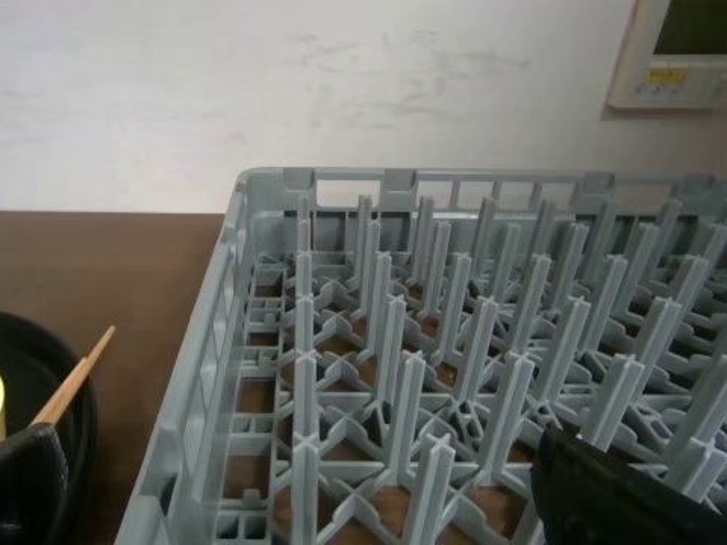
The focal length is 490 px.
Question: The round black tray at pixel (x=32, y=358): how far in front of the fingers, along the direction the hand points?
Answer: I'd say 0.237 meters.

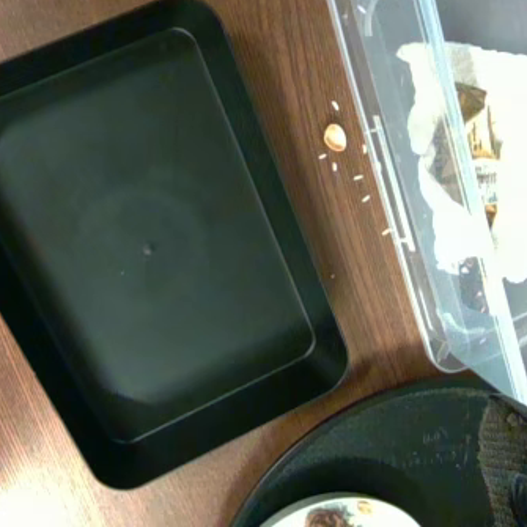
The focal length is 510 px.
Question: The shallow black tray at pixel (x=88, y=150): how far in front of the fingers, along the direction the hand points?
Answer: I'd say 0.251 meters.

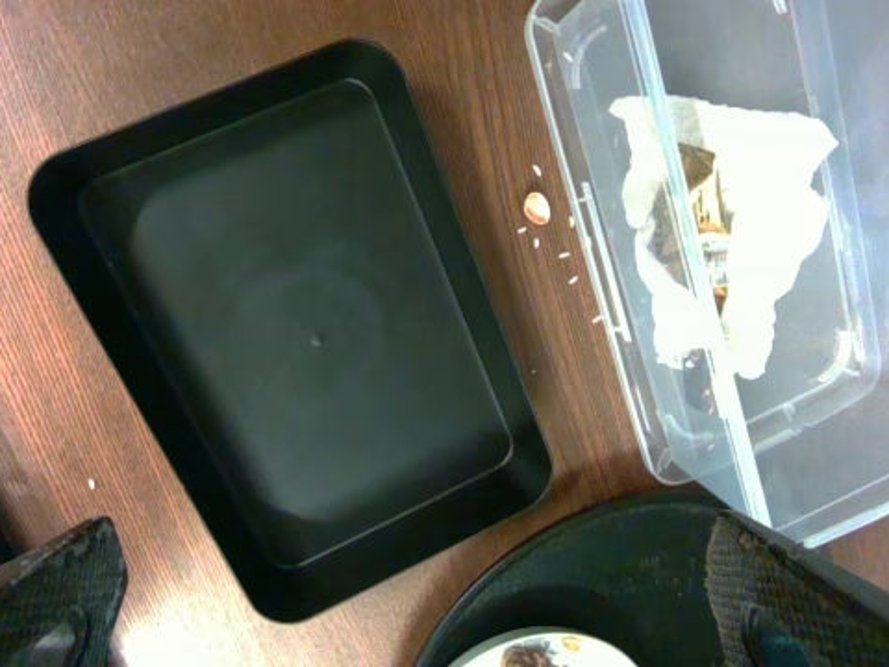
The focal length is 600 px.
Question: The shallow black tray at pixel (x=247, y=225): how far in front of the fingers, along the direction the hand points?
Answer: I'd say 0.251 meters.

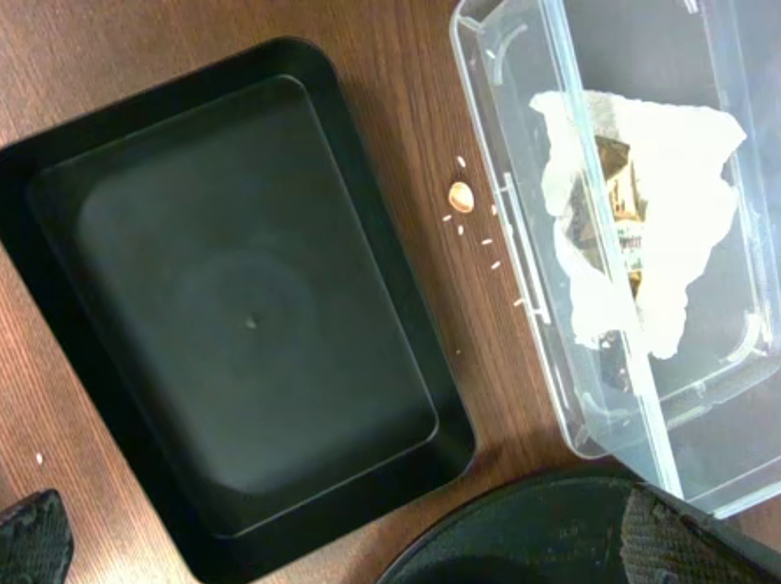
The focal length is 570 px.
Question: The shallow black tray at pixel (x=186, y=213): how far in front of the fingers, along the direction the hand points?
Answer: I'd say 0.251 meters.

